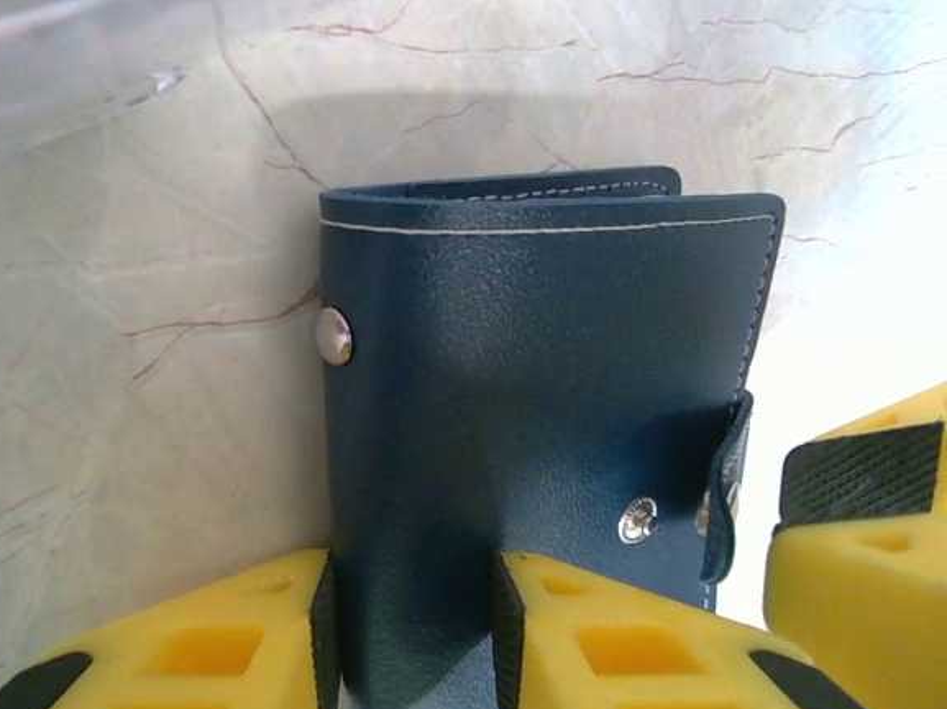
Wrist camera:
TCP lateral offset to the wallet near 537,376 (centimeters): 1.5 to the right
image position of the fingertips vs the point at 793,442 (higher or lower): lower
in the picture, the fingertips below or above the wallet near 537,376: below
